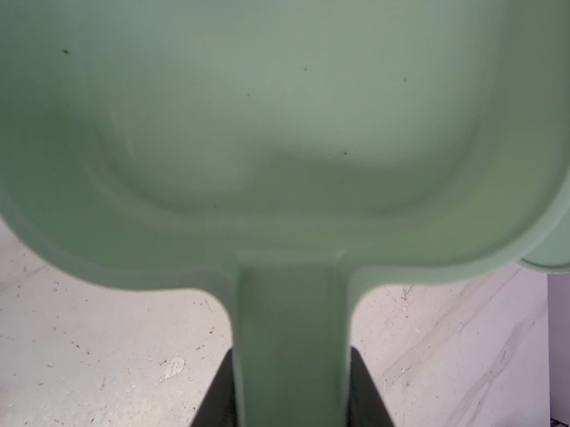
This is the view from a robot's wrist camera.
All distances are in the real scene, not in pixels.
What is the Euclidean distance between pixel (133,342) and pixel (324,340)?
22.1 centimetres
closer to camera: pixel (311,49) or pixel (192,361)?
pixel (311,49)
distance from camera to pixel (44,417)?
22.9 centimetres
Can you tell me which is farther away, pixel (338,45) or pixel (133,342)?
pixel (133,342)
